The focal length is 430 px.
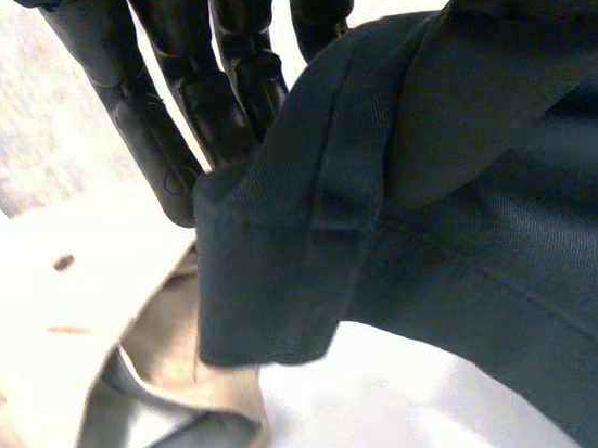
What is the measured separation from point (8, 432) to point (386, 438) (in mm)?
191

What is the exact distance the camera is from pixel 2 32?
1.824 feet

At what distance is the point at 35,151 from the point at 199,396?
54.6 centimetres

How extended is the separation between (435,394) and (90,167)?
0.607 m

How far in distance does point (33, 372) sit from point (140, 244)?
0.099 m

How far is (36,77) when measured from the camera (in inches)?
23.02

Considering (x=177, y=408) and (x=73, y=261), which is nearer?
(x=177, y=408)

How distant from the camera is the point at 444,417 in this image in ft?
0.649

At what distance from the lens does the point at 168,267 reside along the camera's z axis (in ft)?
0.857

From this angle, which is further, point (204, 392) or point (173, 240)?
point (173, 240)

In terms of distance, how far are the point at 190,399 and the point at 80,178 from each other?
0.529m

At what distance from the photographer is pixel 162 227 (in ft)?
1.002

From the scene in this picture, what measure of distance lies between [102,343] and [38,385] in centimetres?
4.3

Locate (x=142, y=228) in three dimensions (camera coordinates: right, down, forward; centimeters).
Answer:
(-11.5, 0.3, 31.5)

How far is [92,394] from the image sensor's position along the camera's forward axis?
10.16 inches

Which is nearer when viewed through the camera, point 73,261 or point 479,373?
point 479,373

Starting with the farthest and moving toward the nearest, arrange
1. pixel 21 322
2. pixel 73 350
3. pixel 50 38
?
pixel 50 38 > pixel 21 322 > pixel 73 350

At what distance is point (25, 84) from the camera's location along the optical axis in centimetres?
58.5

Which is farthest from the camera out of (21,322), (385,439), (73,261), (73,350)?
(73,261)

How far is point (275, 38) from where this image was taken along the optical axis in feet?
2.088

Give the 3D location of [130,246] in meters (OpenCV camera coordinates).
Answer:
(-0.118, 0.016, 0.300)

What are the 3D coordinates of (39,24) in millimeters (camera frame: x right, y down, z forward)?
(-346, -267, 563)

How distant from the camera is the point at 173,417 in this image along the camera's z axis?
251mm
